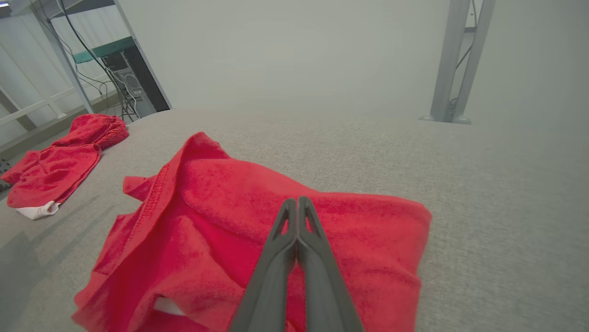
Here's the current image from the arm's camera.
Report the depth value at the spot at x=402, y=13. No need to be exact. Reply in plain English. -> The depth of the spot at x=402, y=13 is 45 cm.
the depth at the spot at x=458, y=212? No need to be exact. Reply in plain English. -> The distance between the lens and the spot at x=458, y=212 is 17 cm.
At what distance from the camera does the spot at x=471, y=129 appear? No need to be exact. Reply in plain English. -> The distance between the camera and the spot at x=471, y=129 comes out to 26 cm.
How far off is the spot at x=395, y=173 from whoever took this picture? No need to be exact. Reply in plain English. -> The image puts the spot at x=395, y=173 at a depth of 21 cm.
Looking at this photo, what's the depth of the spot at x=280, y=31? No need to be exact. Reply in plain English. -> The spot at x=280, y=31 is at a depth of 58 cm.
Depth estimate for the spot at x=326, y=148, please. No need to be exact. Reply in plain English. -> The distance between the camera and the spot at x=326, y=148 comes out to 27 cm.
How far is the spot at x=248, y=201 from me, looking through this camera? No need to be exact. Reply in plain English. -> Measured from the camera, the spot at x=248, y=201 is 14 cm away.
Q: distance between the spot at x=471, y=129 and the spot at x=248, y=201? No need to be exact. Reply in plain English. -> The distance of the spot at x=471, y=129 from the spot at x=248, y=201 is about 28 cm.
